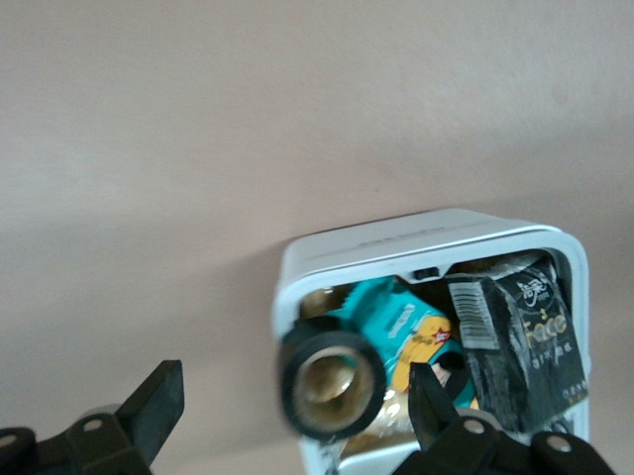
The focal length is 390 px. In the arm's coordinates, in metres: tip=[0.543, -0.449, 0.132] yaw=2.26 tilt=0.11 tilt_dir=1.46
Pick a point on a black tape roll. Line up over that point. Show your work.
Black tape roll: at (327, 406)
Spot straight below the gripper: (295, 385)
Offset right in the picture ≈ 0.014 m
Offset up in the picture ≈ -0.016 m
Picture right, in the arm's axes = (cos(yaw), sin(yaw)) = (cos(2.26), sin(2.26)) = (-0.636, 0.772)
Picture up, in the arm's axes = (-sin(yaw), cos(yaw)) = (-0.772, -0.636)
Move = offset right × picture right + offset up × picture up = 0.014 × (-0.636, 0.772) + (-0.016) × (-0.772, -0.636) = (0.003, 0.021) m
Target = tip + move = (0.543, -0.449) + (0.003, 0.021) = (0.546, -0.428) m
Distance to move = √(0.003² + 0.021²) = 0.021 m
Lined up already (within 0.02 m)? 0.021 ≥ 0.02, so no
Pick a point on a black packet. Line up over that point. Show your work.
Black packet: at (520, 345)
Spot straight below the gripper: (295, 385)
Offset right in the picture ≈ 0.103 m
Offset up in the picture ≈ 0.011 m
Picture right, in the arm's axes = (cos(yaw), sin(yaw)) = (cos(2.26), sin(2.26)) = (-0.636, 0.772)
Picture up, in the arm's axes = (-sin(yaw), cos(yaw)) = (-0.772, -0.636)
Move = offset right × picture right + offset up × picture up = 0.103 × (-0.636, 0.772) + 0.011 × (-0.772, -0.636) = (-0.074, 0.073) m
Target = tip + move = (0.543, -0.449) + (-0.074, 0.073) = (0.469, -0.376) m
Distance to move = √((-0.074)² + 0.073²) = 0.104 m
Lined up already (within 0.02 m)? 0.104 ≥ 0.02, so no
